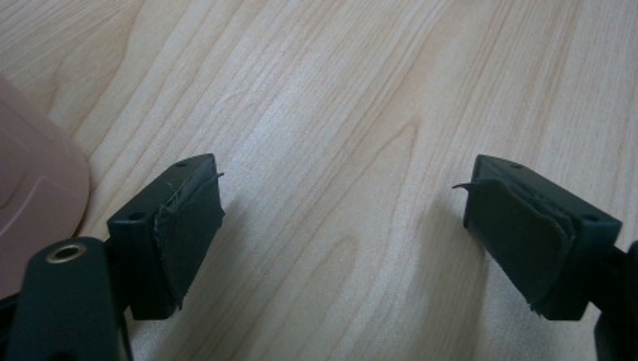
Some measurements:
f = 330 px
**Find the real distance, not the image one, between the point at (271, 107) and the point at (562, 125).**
10.6 cm

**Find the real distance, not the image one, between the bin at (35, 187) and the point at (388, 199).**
9.6 cm

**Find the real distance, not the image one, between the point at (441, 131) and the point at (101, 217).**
11.6 cm

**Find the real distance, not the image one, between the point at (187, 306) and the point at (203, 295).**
0.5 cm

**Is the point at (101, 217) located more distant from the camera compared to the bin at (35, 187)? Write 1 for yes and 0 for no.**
1

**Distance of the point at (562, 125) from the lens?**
11.8 cm

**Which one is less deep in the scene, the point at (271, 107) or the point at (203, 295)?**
the point at (203, 295)

